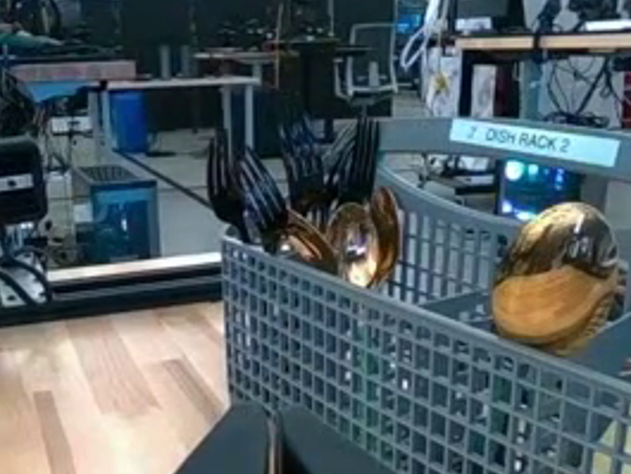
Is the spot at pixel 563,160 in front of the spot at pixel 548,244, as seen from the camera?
No
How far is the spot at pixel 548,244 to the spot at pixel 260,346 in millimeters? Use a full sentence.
The Euclidean distance from the spot at pixel 548,244 to the spot at pixel 260,346 measures 217 millimetres.
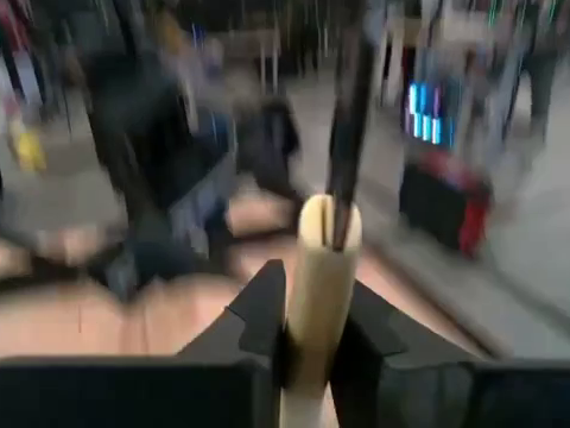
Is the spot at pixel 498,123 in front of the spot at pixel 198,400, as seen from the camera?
No
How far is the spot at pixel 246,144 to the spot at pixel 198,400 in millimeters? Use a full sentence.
The Euclidean distance from the spot at pixel 246,144 to the spot at pixel 198,400 measures 263 millimetres.
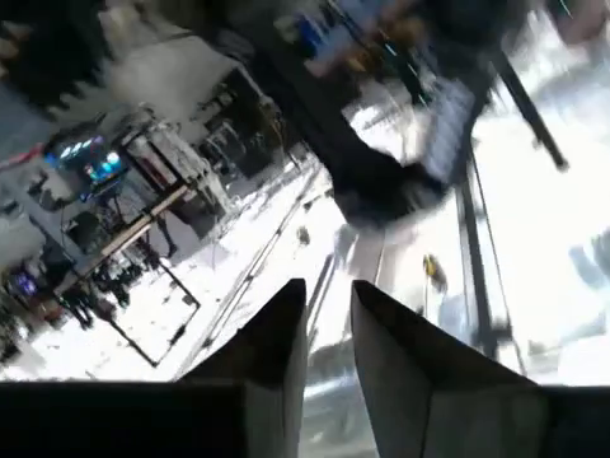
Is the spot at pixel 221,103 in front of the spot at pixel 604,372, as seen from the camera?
No
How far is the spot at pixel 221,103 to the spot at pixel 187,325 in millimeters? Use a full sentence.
The Euclidean distance from the spot at pixel 221,103 to the spot at pixel 187,325 measures 2520 millimetres.
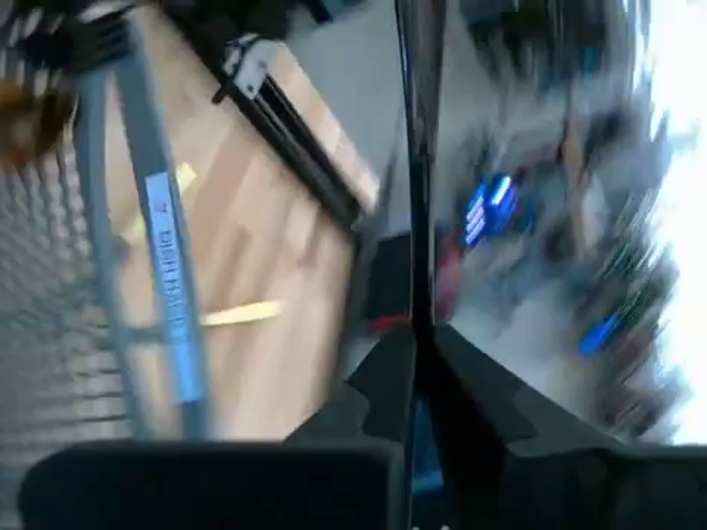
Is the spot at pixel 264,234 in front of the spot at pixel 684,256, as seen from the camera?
Yes
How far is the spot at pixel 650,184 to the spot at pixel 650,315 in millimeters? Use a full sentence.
The Euclidean distance from the spot at pixel 650,184 to the spot at pixel 650,315 measures 862 millimetres.
